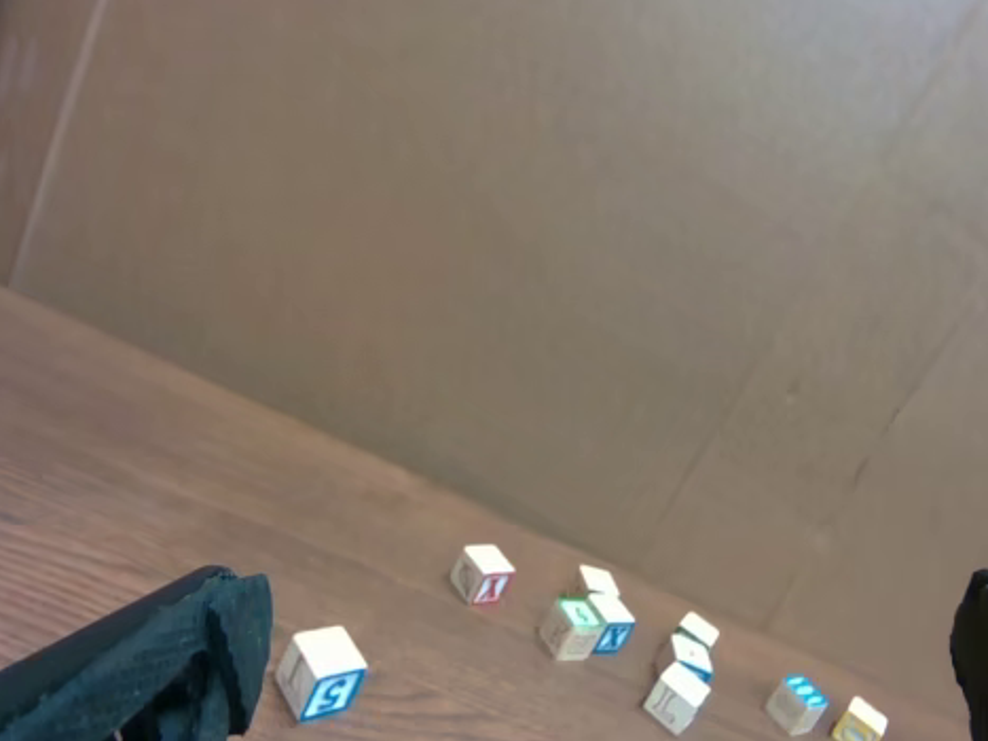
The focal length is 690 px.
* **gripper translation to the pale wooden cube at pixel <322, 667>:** 13.2cm left, 21.4cm down, 16.9cm forward
